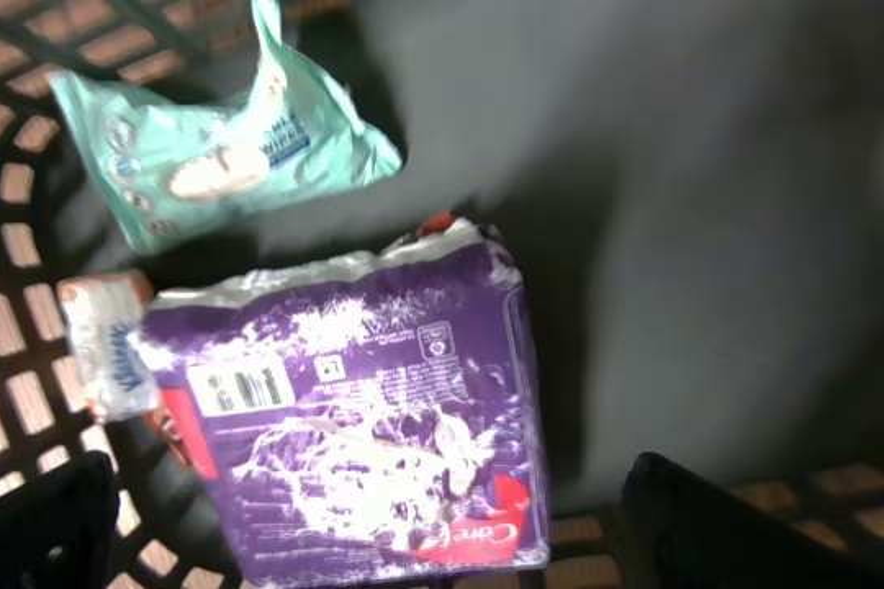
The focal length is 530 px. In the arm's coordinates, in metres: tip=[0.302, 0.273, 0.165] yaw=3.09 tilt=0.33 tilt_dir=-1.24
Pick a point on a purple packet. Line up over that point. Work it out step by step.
Purple packet: pixel (342, 367)
Spot straight below the gripper: (395, 370)
Gap right in the image ≈ -0.016 m
Gap up in the image ≈ 0.000 m
Image right, in the arm's axes = (cos(yaw), sin(yaw)) = (cos(3.09), sin(3.09)) = (-0.999, 0.052)
Image up, in the arm's axes = (-sin(yaw), cos(yaw)) = (-0.052, -0.999)
Move = gap right * image right + gap up * image up = -0.016 * (-0.999, 0.052) + 0.000 * (-0.052, -0.999) = (0.016, -0.001) m
Goal = tip + move = (0.302, 0.273) + (0.016, -0.001) = (0.318, 0.272) m
Length of the move = sqrt(0.016^2 + (-0.001)^2) = 0.016 m
Lined up before moving (within 0.02 m)? 0.016 < 0.02, so yes
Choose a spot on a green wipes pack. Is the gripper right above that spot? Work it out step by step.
Green wipes pack: pixel (193, 166)
Spot straight below the gripper: (395, 370)
Gap right in the image ≈ -0.082 m
Gap up in the image ≈ 0.066 m
Image right, in the arm's axes = (cos(yaw), sin(yaw)) = (cos(3.09), sin(3.09)) = (-0.999, 0.052)
Image up, in the arm's axes = (-sin(yaw), cos(yaw)) = (-0.052, -0.999)
Move = gap right * image right + gap up * image up = -0.082 * (-0.999, 0.052) + 0.066 * (-0.052, -0.999) = (0.078, -0.070) m
Goal = tip + move = (0.302, 0.273) + (0.078, -0.070) = (0.380, 0.203) m
Length of the move = sqrt(0.078^2 + (-0.070)^2) = 0.105 m
Lined up (within 0.02 m)? 0.105 >= 0.02, so no
